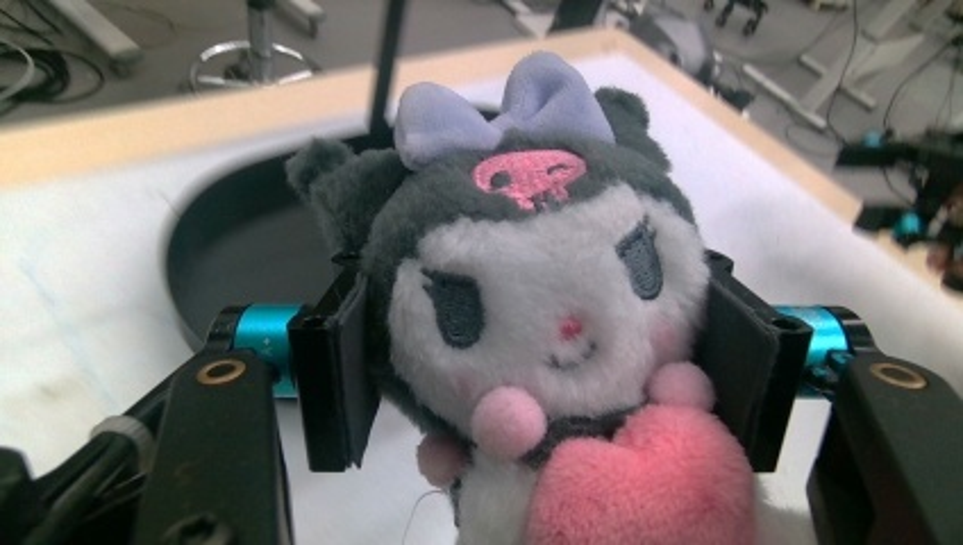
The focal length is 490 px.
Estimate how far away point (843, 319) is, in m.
0.084
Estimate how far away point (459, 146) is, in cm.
10.0
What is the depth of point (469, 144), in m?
0.100
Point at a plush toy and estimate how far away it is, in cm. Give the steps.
Location: (512, 221)
Edges: (386, 396), (702, 263)
Apparent span = √((702 − 386)² + (396 − 263)²) = 343 px
Actual span ≈ 6.2 cm
Depth = focal length × actual span ÷ apparent span = 490 × 6.2 ÷ 343 = 8.9 cm
